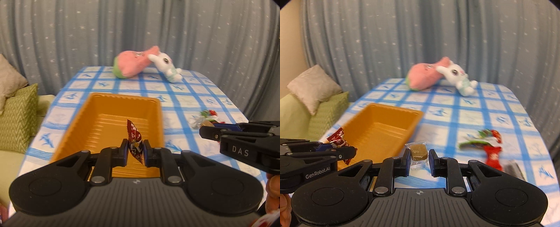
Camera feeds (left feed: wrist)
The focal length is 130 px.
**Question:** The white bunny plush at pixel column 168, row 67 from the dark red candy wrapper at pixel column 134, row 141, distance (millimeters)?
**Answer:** 517 millimeters

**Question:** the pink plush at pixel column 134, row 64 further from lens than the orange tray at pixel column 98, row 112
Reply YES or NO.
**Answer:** YES

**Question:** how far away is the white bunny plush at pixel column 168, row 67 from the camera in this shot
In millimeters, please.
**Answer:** 572 millimeters

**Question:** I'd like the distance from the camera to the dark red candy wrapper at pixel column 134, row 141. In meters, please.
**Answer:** 0.135 meters

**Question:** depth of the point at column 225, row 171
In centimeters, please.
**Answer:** 5.7 centimeters

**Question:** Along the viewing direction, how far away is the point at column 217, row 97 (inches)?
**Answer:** 21.8 inches

